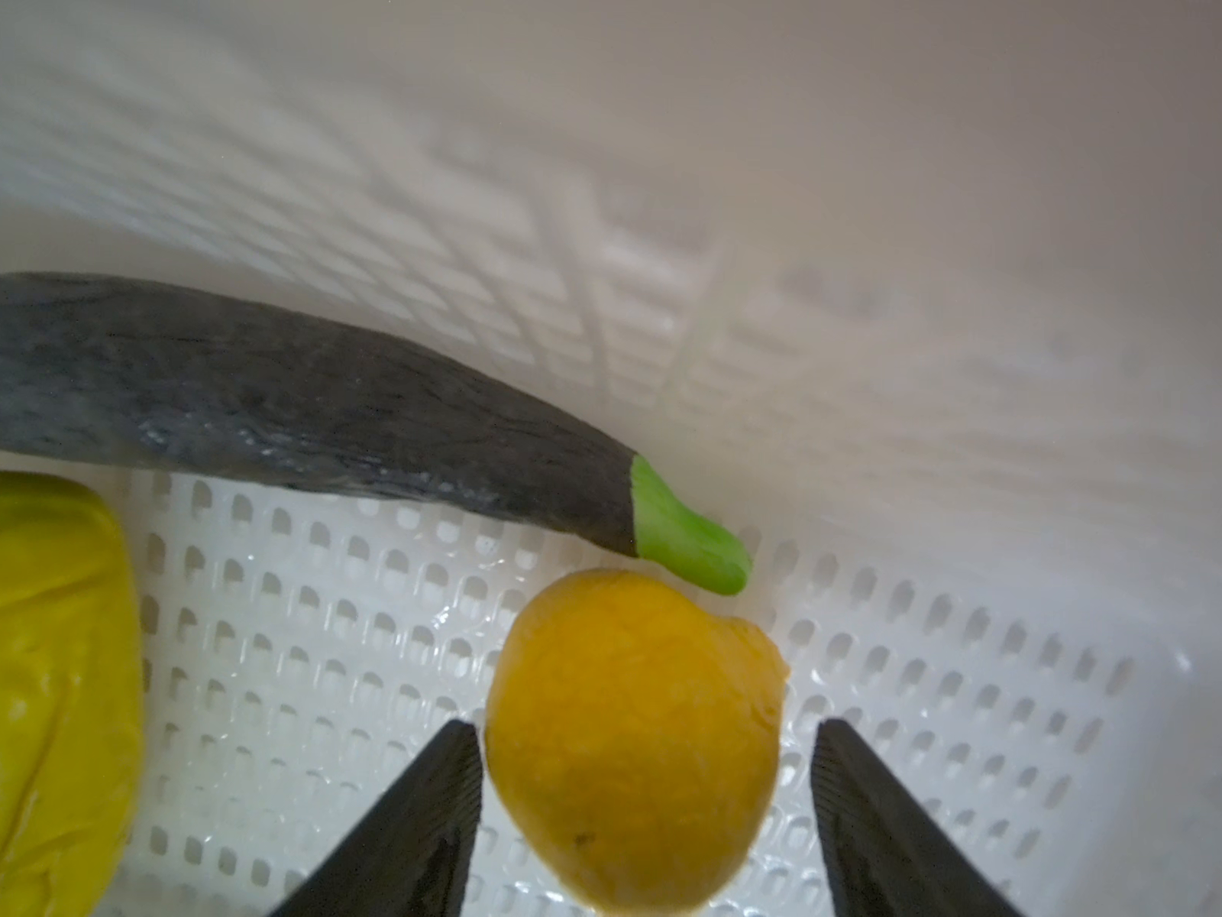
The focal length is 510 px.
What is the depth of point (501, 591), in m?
0.122
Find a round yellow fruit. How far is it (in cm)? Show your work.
Position in the image: (637, 689)
Edges: (492, 684), (766, 807)
Size in the image = √((766 - 492)² + (807 - 684)²) = 300 px
Physical size ≈ 4.9 cm
Depth = focal length · physical size / size in the image = 510 · 4.9 / 300 = 8.3 cm
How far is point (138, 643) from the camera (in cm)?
11.8
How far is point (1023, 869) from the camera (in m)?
0.132
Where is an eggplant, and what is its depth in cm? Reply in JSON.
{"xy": [77, 367], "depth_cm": 8.1}
